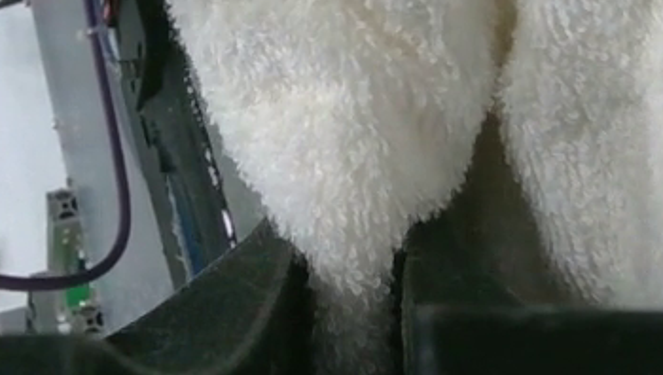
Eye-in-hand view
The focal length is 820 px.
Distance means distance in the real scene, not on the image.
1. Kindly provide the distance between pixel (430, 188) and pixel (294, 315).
~28 mm
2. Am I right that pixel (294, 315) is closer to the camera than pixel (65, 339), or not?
no
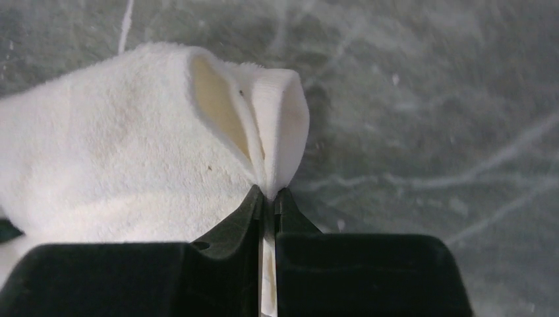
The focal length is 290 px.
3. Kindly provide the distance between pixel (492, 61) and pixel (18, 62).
~294 mm
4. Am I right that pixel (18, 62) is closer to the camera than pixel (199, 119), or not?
no
